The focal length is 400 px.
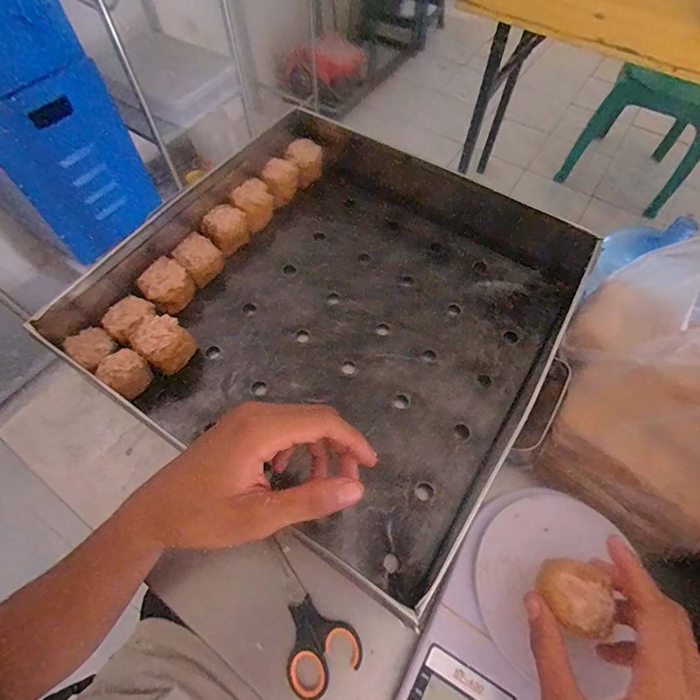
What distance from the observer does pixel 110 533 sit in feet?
0.877

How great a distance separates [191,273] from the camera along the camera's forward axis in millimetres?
436

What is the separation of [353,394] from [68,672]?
0.328 meters

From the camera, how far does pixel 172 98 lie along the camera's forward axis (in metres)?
1.215

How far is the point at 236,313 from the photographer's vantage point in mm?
467

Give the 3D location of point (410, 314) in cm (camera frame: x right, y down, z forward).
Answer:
(7.1, -4.1, 46.9)

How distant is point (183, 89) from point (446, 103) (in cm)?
149.6

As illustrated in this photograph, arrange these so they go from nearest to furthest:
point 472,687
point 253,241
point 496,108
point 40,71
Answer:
1. point 472,687
2. point 253,241
3. point 40,71
4. point 496,108

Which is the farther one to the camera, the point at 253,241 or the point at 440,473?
the point at 253,241

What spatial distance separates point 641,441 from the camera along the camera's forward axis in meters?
0.292

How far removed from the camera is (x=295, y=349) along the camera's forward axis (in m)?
0.447

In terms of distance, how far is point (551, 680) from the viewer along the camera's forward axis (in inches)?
9.44

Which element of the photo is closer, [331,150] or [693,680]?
[693,680]

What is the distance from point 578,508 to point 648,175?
7.002 feet

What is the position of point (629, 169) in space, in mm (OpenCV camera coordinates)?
(1304, -842, 1878)

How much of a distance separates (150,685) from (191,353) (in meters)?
0.337

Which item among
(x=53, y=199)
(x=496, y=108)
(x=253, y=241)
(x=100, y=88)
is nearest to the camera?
(x=253, y=241)

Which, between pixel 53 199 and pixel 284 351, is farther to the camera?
pixel 53 199

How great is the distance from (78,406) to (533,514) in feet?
1.473

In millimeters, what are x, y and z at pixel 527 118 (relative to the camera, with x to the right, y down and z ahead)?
(973, -1268, 2209)

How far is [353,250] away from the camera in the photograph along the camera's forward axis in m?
0.508

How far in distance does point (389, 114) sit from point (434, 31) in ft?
2.491

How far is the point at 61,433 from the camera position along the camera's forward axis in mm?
405
